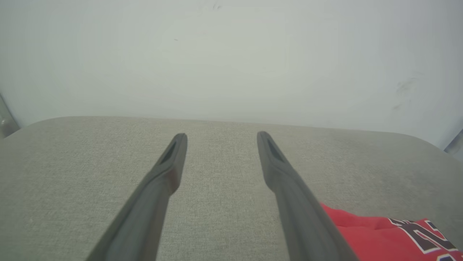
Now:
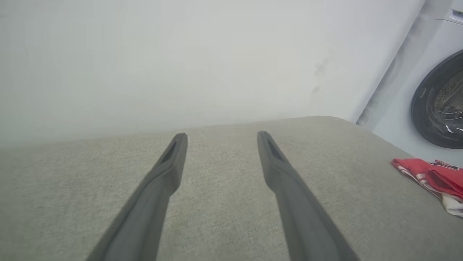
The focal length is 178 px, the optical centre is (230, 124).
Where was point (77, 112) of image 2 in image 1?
[201, 103]
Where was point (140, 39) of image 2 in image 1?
[251, 57]
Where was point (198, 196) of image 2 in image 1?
[293, 163]
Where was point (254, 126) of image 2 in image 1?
[330, 130]
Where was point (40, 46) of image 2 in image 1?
[192, 59]
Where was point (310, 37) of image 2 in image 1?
[396, 56]
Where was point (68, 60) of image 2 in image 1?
[205, 69]
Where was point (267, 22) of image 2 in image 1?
[353, 43]
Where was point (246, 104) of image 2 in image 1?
[322, 112]
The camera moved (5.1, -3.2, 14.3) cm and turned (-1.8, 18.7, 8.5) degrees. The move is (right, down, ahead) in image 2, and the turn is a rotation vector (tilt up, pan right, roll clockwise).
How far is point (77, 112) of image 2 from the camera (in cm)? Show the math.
In image 1: (201, 103)
Lens distortion: too large to triangulate
Depth by eye: about 38.7 cm
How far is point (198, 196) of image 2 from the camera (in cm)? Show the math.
In image 1: (293, 163)
Lens distortion: small
Corrected for the turn = (293, 163) rotated by (1.8, -18.7, -8.5) degrees = (237, 150)
Disparity in y = 150 - 196 = -46 px
Pixels from centre = 150 - 124 = 26 px
Depth = (focal length * move down - pixels from centre * move ahead) / disparity = (178 * (-3.2) - 26 * 14.3) / (-46) = (-569.6 - 371.8) / (-46) = -941.4 / (-46) = 20.5 cm
